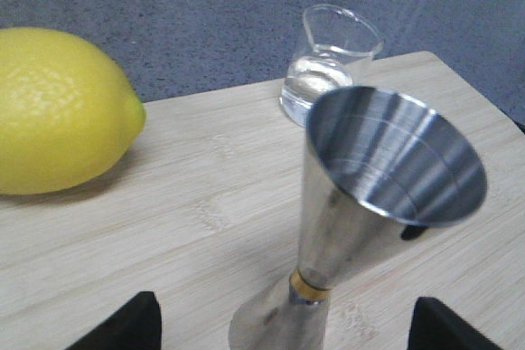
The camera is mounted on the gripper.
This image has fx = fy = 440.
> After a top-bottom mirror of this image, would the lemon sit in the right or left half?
Left.
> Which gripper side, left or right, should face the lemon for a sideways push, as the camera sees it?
Left.
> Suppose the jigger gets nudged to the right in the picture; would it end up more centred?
No.
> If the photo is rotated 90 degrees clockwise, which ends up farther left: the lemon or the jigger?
The jigger.
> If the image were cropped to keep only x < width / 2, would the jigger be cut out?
Yes.
